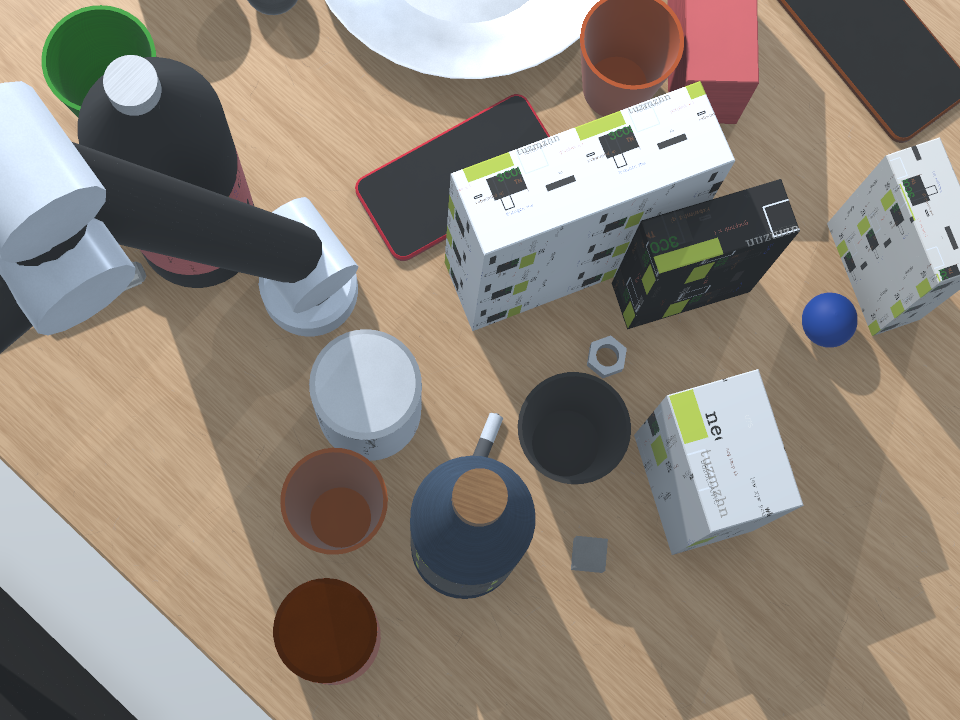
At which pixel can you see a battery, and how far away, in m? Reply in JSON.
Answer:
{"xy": [488, 435], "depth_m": 1.238}

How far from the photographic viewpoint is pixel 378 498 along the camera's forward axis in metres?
1.161

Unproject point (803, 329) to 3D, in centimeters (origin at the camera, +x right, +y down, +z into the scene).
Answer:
(23.4, -2.2, 125.6)

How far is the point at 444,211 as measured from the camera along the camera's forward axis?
127.1 cm

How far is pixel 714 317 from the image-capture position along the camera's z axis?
1.272 m

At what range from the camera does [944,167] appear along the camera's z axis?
1.126 metres

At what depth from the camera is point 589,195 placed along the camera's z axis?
1.057 metres

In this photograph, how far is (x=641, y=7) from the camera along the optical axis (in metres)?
1.231

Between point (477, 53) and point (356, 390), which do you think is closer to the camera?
point (356, 390)

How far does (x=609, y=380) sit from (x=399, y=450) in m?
0.161

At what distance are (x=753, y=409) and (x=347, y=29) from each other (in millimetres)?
428

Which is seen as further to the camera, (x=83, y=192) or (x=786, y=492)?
(x=786, y=492)

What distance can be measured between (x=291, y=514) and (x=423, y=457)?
133 millimetres

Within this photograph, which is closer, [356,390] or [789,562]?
[356,390]

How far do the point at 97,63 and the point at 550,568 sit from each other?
1.596ft

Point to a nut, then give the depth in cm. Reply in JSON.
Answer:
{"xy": [612, 346], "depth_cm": 125.5}

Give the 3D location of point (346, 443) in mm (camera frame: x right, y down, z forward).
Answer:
(-90, 56, 1171)

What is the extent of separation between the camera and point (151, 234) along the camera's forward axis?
0.866m

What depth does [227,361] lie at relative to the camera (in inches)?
49.30
